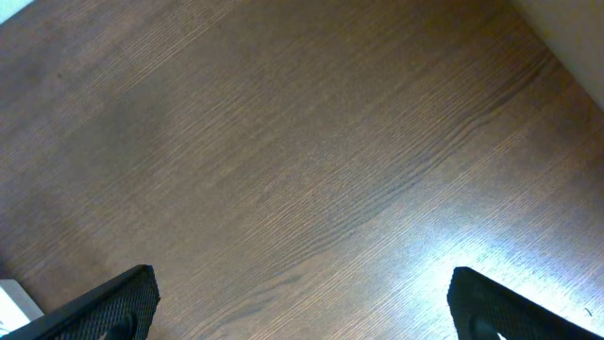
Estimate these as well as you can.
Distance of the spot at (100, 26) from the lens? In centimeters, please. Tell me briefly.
Measured from the camera, the spot at (100, 26) is 33.7 cm away.
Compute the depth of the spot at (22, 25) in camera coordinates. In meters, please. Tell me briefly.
From the viewpoint of this photo, the spot at (22, 25) is 0.337 m away.
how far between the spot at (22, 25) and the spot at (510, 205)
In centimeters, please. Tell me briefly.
The Euclidean distance from the spot at (22, 25) to the spot at (510, 205) measures 56.9 cm.
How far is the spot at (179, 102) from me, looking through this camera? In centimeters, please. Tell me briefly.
The range from the camera to the spot at (179, 102) is 33.2 cm.
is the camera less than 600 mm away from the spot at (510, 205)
Yes
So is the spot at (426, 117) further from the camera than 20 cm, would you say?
Yes
